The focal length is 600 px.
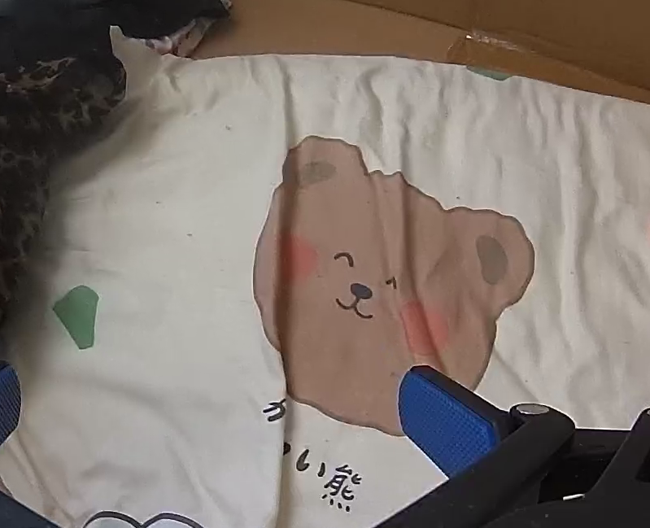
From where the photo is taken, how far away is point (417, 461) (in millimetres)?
373

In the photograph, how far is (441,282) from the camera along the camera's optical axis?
1.426ft

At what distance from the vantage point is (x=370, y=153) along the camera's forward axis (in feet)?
1.656

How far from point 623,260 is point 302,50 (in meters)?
0.416

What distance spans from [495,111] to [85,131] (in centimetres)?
41.0

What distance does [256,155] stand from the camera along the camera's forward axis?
524 millimetres

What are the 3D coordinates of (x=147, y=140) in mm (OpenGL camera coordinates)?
(-176, 123, -565)

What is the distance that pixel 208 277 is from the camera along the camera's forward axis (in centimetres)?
47.2

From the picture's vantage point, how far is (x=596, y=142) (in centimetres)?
46.9

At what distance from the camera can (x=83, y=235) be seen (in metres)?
0.517

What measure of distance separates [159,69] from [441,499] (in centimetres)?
62.0

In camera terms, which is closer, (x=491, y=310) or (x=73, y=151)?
(x=491, y=310)

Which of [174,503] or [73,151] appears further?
[73,151]

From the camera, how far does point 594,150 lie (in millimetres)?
466

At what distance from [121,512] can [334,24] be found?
0.557m

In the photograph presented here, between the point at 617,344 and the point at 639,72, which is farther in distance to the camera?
the point at 639,72

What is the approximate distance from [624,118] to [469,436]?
0.464 meters

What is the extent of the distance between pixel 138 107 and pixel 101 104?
0.166 ft

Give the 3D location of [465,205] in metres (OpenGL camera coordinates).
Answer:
(0.113, 0.045, -0.464)

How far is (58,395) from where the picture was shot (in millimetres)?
444

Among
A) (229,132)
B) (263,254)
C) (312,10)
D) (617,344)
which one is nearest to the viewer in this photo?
(617,344)

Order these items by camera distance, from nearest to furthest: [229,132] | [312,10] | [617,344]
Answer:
[617,344], [229,132], [312,10]

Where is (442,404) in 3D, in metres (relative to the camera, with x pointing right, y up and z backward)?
(0.026, -0.030, -0.125)
